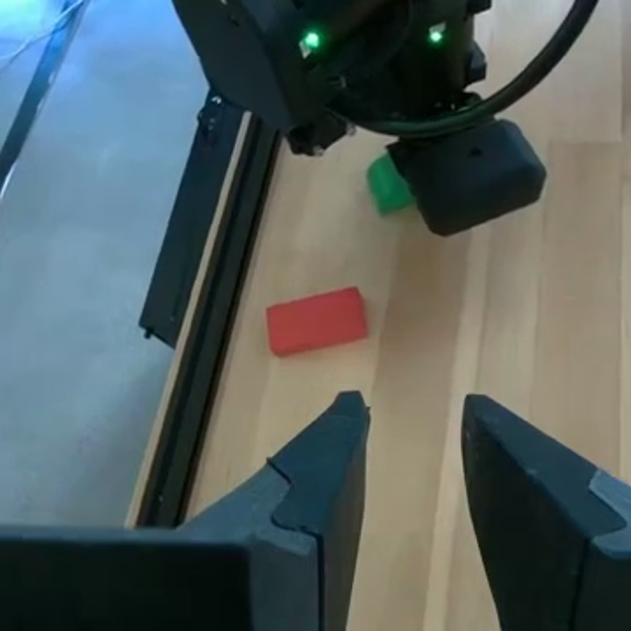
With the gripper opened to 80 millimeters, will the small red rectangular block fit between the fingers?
yes
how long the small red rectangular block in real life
61 millimeters
